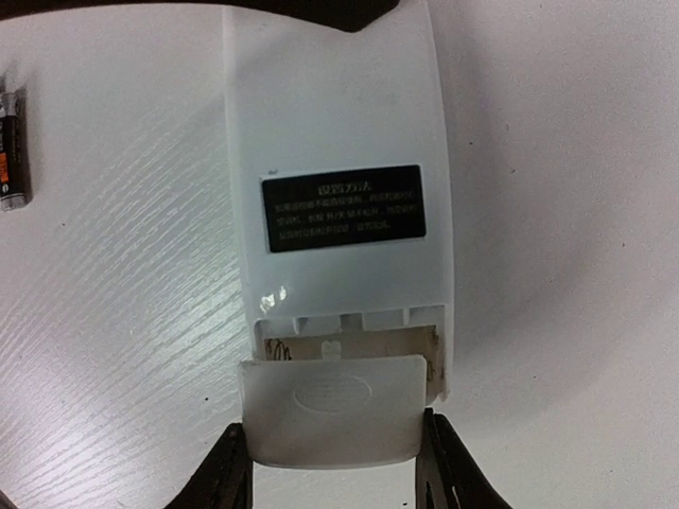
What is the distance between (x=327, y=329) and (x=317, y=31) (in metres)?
0.07

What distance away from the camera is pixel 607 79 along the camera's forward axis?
0.09 m

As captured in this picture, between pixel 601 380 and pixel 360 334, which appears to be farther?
pixel 601 380

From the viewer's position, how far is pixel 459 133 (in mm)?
98

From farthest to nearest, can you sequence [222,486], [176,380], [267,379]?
[176,380]
[267,379]
[222,486]

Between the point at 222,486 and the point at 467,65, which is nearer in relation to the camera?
the point at 222,486

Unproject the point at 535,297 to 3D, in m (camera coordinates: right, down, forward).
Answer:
(0.067, 0.014, 0.107)

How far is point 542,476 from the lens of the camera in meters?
0.12

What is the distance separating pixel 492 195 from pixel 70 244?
0.452 ft

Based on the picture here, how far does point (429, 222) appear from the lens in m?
0.08

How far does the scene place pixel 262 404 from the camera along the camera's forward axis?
0.286 ft

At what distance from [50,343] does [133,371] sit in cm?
4.0

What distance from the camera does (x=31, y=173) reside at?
0.10 metres

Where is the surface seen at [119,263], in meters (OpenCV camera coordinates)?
(-0.068, 0.003, 0.104)

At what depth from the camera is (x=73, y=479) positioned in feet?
0.41

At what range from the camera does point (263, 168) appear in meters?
0.08

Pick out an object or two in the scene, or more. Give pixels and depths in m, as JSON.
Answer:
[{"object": "battery cover", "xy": [335, 409], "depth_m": 0.087}]

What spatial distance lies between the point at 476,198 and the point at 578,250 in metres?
0.04
